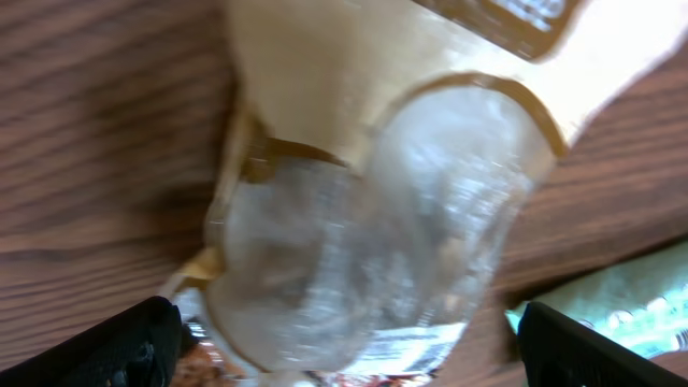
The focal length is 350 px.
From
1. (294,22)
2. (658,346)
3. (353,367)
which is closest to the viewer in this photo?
(294,22)

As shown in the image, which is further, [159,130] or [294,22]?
[159,130]

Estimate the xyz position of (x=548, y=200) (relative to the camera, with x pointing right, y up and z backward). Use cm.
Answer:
(9.5, -0.3, -16.1)

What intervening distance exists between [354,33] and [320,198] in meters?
0.044

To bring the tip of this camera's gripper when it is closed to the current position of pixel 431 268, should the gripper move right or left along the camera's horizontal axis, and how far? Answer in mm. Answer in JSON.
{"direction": "right", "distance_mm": 33}

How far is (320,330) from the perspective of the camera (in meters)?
0.121

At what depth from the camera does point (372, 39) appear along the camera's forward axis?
0.090 meters

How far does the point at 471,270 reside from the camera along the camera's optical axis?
0.136m

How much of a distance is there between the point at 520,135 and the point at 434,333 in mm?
81

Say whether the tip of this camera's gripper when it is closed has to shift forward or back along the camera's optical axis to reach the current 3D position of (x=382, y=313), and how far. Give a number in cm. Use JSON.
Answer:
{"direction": "forward", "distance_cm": 3.0}

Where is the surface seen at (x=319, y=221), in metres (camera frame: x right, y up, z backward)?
(-0.007, -0.008, -0.103)

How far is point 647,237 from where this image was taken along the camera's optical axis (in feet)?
0.599

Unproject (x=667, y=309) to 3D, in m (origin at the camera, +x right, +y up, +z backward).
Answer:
(0.159, -0.057, -0.171)

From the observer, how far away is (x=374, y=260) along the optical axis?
116mm

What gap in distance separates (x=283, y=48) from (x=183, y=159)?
63 mm

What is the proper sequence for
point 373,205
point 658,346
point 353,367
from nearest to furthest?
point 373,205 → point 353,367 → point 658,346

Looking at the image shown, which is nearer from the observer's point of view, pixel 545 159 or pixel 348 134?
pixel 348 134

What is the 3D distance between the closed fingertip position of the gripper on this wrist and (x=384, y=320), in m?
0.037

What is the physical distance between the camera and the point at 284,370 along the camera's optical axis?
0.130 metres

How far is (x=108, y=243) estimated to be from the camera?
0.447 feet

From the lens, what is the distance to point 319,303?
0.117 meters

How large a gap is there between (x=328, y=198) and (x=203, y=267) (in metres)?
0.053

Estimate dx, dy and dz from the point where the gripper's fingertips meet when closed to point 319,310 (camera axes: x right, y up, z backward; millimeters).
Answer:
(-7, -5, -23)

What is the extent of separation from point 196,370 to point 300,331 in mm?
47

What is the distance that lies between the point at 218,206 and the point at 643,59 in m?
0.151

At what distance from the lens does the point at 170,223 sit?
0.448ft

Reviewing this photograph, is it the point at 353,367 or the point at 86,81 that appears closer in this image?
the point at 86,81
